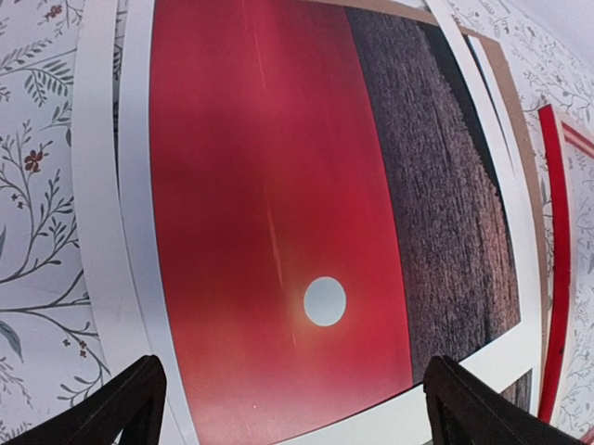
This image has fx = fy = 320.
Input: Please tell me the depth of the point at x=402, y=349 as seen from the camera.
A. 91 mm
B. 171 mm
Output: B.
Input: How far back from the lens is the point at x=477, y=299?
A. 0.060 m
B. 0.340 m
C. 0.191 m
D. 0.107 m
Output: C.
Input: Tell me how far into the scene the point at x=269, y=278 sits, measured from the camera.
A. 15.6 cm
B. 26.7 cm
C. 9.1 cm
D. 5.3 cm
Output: A.
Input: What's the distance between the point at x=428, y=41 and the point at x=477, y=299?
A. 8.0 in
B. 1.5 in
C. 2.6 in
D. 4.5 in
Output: A.
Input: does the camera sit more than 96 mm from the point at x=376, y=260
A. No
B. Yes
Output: B.
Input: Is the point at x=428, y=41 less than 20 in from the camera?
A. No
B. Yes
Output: B.
